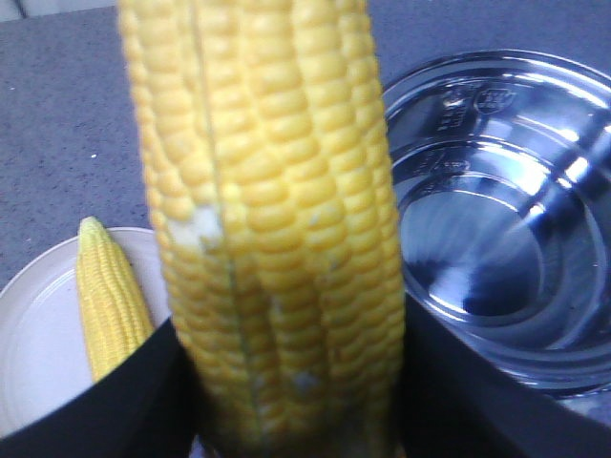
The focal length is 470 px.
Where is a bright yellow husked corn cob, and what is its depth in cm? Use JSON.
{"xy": [255, 93], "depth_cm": 7.5}
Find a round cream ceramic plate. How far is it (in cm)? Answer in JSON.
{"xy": [45, 372], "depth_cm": 37.1}
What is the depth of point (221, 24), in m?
0.072
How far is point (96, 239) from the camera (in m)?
0.378
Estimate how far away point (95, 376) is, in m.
0.333
